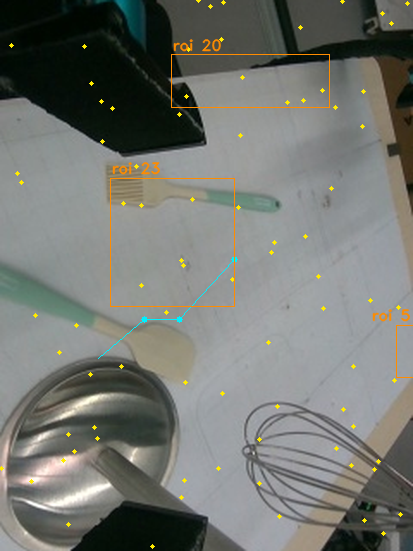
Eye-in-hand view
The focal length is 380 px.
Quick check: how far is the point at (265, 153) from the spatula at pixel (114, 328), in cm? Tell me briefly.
roughly 25.5 cm
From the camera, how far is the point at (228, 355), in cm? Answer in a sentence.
It's about 37.3 cm away.
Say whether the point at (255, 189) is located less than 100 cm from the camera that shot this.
Yes
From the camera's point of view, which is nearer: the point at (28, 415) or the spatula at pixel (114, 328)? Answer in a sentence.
The point at (28, 415) is the nearer one.
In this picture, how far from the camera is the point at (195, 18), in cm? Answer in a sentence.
I'd say 117.7 cm.
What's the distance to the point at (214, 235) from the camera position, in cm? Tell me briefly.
Roughly 36.9 cm from the viewpoint.
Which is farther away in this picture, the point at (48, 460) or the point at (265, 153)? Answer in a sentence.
The more distant is the point at (265, 153).
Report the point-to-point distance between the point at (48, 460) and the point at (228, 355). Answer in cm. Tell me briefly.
Somewhere around 18.2 cm.
